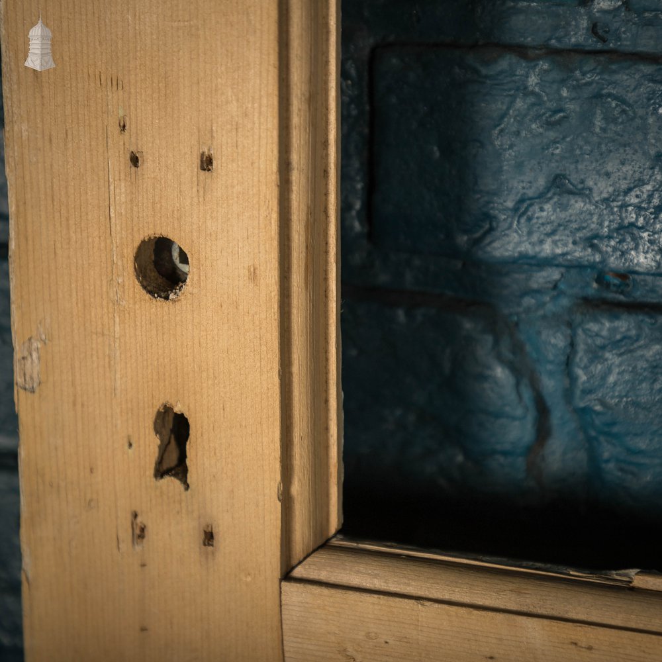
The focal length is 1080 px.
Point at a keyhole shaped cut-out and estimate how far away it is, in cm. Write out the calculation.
Position in the image: (171, 445)
Edges: (169, 404), (185, 489)
Size in the image = √((185 − 169)² + (489 − 404)²) = 86 px
Physical size ≈ 3.2 cm
Depth = focal length × physical size / size in the image = 1080 × 3.2 / 86 = 40.2 cm
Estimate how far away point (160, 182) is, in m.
0.382
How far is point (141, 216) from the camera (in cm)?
38.5
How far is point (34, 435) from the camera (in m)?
0.407
